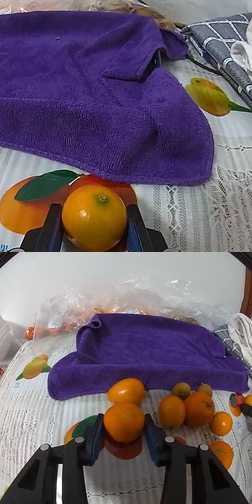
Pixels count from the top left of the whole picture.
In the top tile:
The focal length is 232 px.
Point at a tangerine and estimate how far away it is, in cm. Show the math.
Pixel: (94, 218)
Opposite edges: (61, 218), (127, 218)
Apparent size = 127 - 61 = 66 px
Real size ≈ 3.0 cm
Distance from the camera = focal length × real size / apparent size = 232 × 3.0 / 66 = 10.5 cm
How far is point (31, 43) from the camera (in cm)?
27.2
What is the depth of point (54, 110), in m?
0.136
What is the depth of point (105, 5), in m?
0.280
